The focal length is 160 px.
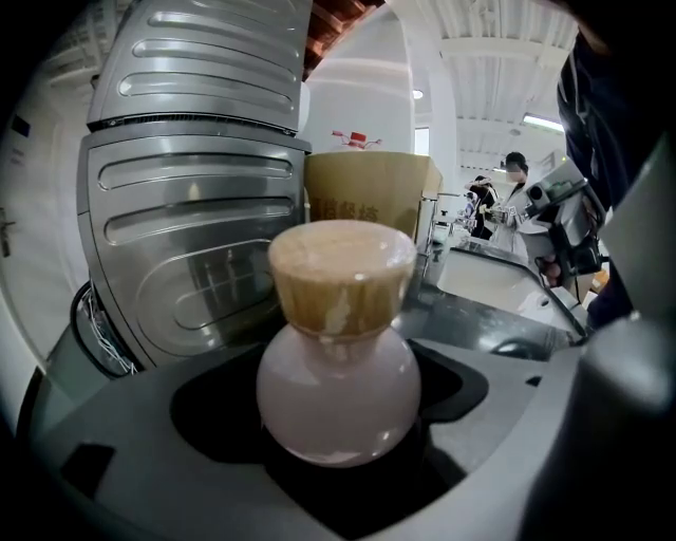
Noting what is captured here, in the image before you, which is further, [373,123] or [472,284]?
[373,123]

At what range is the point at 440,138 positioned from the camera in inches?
48.48

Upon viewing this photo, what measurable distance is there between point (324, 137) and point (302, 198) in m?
1.160

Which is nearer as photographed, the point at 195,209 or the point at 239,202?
the point at 195,209

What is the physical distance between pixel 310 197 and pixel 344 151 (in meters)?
0.251

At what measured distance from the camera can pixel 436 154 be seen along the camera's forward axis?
4.402 ft

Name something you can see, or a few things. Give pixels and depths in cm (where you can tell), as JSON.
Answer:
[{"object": "small round pale-pink bottle", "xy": [338, 386]}, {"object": "ribbed metal panel", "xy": [190, 212]}, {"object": "cardboard box", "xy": [370, 184], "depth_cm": 49.4}]

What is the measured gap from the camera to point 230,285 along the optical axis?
0.331 metres

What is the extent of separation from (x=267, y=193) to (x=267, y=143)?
4.80 inches

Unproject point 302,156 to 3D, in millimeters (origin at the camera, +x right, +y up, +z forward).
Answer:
(-97, 304, 375)

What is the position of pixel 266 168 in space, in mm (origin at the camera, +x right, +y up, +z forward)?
(-167, 234, 318)

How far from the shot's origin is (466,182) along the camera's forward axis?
14.734ft

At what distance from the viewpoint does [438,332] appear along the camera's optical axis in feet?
0.557

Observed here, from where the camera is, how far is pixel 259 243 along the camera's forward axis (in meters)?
0.363

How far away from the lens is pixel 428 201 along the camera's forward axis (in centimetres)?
37.1

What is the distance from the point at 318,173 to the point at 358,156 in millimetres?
196

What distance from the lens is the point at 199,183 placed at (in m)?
0.222

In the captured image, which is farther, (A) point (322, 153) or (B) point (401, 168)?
(A) point (322, 153)
